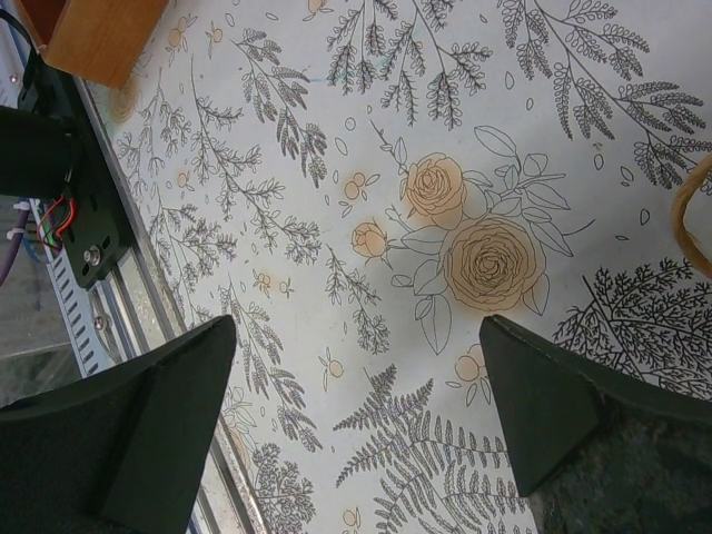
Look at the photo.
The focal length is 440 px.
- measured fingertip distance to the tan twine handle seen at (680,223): 10.6 cm
